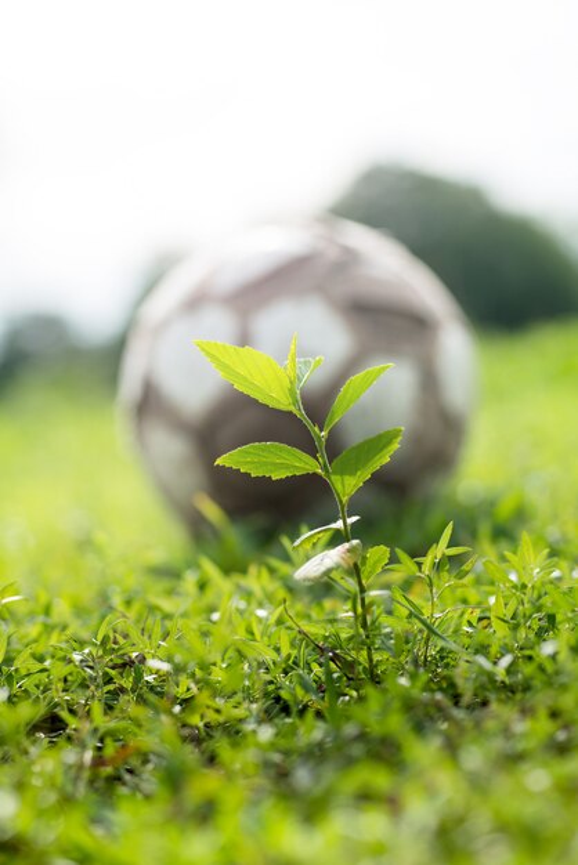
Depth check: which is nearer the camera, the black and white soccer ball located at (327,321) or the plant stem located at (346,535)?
The plant stem.

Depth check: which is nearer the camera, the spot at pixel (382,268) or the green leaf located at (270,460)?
The green leaf located at (270,460).

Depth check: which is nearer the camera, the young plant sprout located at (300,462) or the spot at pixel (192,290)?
The young plant sprout located at (300,462).

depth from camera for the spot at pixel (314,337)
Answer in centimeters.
93.4 cm.

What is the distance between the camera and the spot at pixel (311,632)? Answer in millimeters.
557 mm.

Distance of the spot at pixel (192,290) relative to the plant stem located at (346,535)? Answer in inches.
19.7 in.

